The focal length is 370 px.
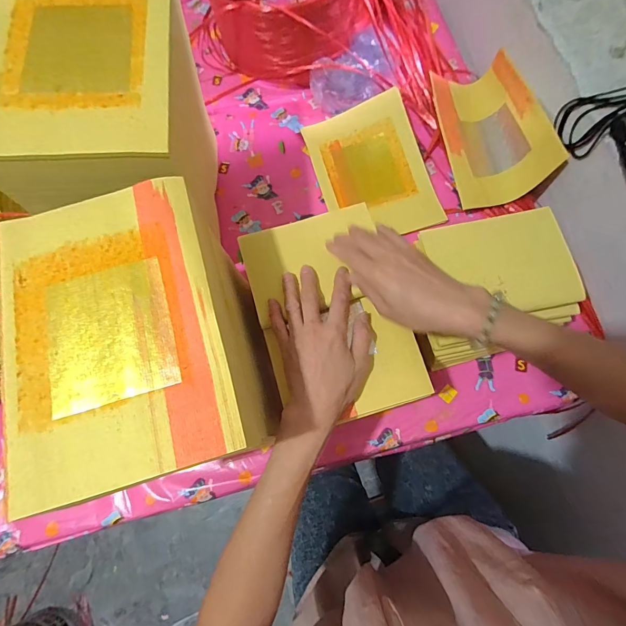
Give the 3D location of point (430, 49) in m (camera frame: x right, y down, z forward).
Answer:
(0.197, -0.440, 0.628)

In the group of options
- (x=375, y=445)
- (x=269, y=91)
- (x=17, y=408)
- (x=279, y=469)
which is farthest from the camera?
(x=269, y=91)

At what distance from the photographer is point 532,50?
1.726ft

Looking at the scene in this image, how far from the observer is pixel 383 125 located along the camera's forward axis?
1.936 ft

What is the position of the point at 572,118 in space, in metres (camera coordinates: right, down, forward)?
(0.329, -0.247, 0.471)

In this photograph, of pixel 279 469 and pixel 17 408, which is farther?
pixel 279 469

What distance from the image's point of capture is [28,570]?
1096 millimetres

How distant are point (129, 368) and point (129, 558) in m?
1.179

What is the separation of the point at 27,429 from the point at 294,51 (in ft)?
2.150

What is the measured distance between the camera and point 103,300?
28.5 cm

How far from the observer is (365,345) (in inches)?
14.80

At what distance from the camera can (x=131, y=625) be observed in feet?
3.421

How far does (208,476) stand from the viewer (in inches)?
18.12

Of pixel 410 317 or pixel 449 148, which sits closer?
pixel 410 317

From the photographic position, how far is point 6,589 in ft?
3.580

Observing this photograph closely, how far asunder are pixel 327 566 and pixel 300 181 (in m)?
0.591

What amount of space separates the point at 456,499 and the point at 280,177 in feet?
1.920

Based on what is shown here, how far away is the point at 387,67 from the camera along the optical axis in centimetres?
57.9

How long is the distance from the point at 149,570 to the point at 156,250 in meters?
1.207

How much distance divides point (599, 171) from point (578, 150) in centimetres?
4.3

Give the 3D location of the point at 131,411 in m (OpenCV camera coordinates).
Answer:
(-0.128, 0.070, 0.256)

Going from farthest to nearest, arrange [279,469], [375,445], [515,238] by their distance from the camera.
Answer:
1. [375,445]
2. [515,238]
3. [279,469]

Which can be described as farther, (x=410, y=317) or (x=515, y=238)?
(x=515, y=238)
